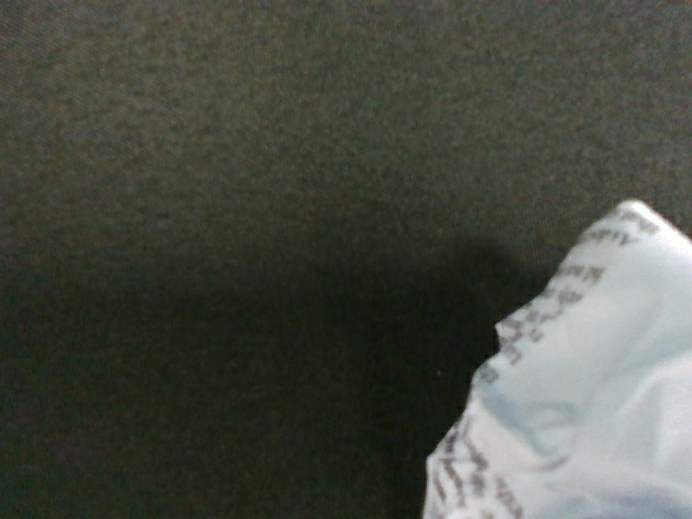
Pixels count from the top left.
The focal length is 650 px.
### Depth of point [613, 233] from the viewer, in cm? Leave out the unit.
8

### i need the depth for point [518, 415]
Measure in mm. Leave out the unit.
72

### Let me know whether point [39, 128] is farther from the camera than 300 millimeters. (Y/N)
N.

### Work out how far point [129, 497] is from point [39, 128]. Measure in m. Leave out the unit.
0.06

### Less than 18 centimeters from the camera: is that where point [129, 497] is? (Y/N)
Y.

